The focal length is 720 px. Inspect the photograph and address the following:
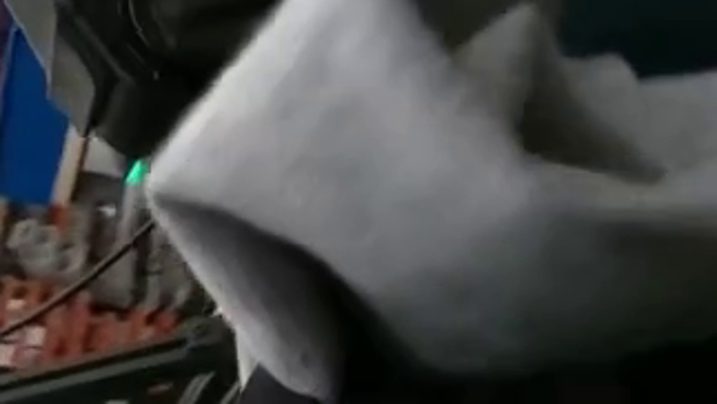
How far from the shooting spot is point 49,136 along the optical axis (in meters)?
1.90

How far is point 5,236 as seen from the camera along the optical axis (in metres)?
3.60

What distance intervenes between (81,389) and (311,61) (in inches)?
14.33

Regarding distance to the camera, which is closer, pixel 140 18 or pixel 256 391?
pixel 256 391

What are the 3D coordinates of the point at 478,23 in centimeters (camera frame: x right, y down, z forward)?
(1.5, -2.3, 9.8)

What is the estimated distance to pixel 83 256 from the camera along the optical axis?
3733mm

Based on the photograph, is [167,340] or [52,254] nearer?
[167,340]

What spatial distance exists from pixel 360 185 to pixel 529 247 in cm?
2.1

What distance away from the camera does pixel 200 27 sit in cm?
23.9

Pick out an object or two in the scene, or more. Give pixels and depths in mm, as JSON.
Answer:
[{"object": "small grey cloth", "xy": [507, 207], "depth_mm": 88}]

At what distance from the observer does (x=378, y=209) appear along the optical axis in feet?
0.30

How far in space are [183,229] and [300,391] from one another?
0.082ft

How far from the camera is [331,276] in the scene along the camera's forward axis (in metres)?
0.09

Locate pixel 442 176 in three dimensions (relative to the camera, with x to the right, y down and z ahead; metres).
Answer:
(0.010, -0.003, 0.088)

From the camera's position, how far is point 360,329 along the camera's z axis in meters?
0.10

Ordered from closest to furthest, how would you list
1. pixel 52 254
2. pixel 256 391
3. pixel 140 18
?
pixel 256 391 → pixel 140 18 → pixel 52 254

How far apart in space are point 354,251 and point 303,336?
13mm

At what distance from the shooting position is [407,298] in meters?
0.10
